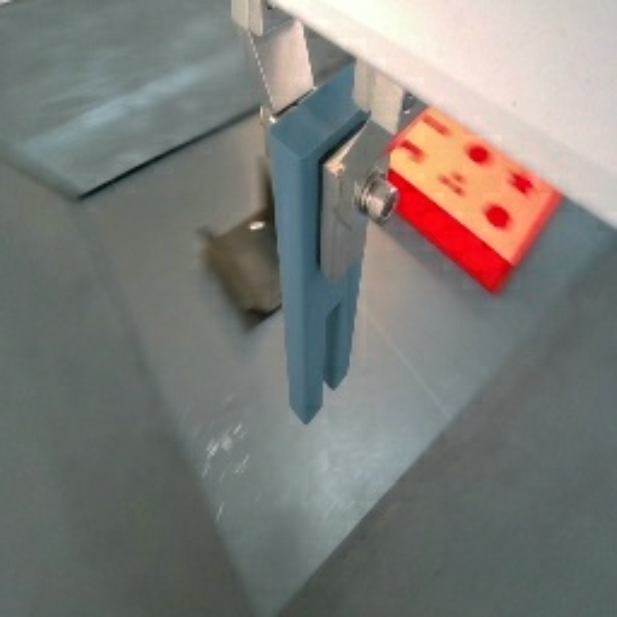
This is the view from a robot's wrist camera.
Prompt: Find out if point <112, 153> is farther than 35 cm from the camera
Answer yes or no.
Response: Yes.

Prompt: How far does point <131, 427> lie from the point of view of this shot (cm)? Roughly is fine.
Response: Approx. 36 cm.

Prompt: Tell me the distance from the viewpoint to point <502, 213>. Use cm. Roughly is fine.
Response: Approx. 49 cm.

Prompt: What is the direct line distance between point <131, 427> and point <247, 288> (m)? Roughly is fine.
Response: Approx. 0.18 m.

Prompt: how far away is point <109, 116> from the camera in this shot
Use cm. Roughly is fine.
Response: Approx. 56 cm.

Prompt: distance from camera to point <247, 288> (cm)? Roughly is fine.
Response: Approx. 47 cm.

